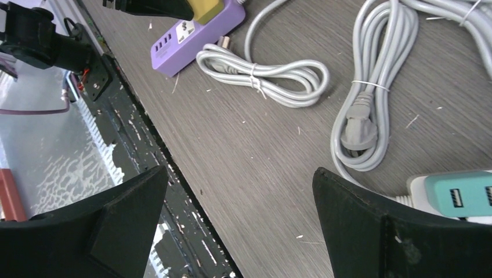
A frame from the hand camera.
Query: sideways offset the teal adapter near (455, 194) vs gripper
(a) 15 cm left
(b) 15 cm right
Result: (b) 15 cm right
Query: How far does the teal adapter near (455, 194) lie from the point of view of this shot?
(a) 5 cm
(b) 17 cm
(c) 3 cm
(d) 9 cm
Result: (b) 17 cm
